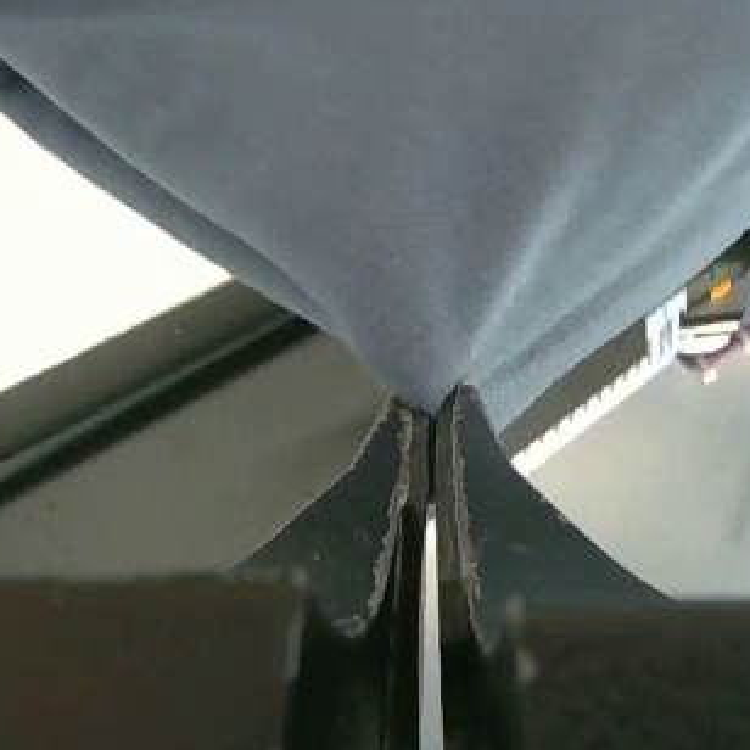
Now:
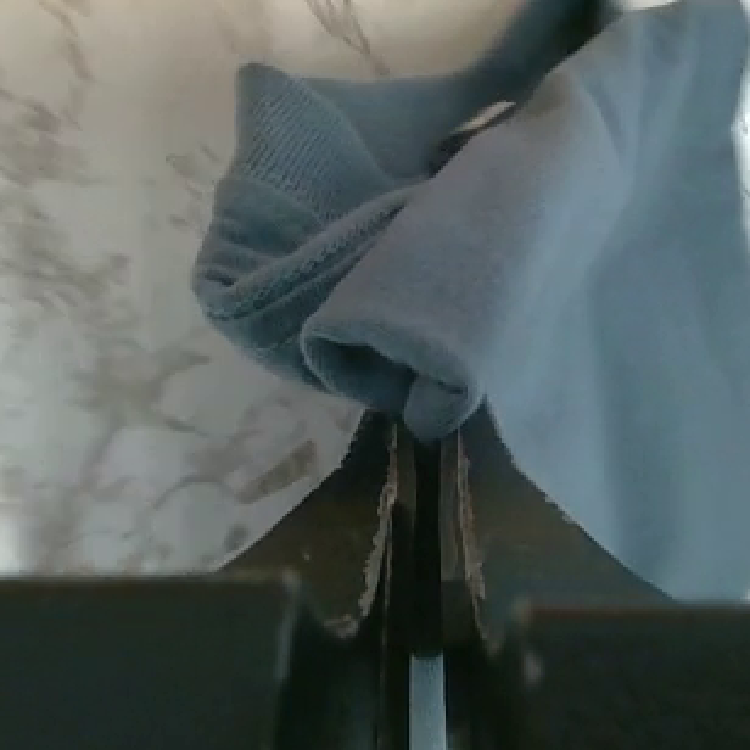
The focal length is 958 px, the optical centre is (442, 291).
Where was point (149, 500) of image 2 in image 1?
out of view
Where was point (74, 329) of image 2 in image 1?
out of view
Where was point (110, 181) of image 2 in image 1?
out of view
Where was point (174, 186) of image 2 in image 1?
out of view
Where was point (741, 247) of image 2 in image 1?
out of view
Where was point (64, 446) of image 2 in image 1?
out of view
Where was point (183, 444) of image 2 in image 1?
out of view
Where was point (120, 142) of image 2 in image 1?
out of view
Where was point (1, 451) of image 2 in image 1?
out of view
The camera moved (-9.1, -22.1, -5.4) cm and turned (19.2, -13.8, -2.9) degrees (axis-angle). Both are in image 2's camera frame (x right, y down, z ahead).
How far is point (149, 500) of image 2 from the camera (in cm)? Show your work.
Match in image 1: out of view, so can't triangulate
Estimated depth ≈ 25.5 cm
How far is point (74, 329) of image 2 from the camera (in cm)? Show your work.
Match in image 1: out of view, so can't triangulate
Estimated depth ≈ 24.4 cm
